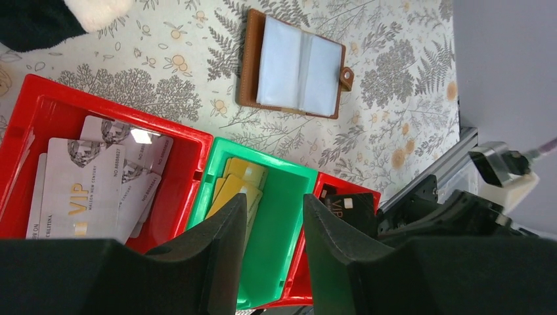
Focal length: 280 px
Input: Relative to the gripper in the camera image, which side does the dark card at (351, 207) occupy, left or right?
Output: Right
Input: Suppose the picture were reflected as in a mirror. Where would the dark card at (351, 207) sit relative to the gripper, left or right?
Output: Left
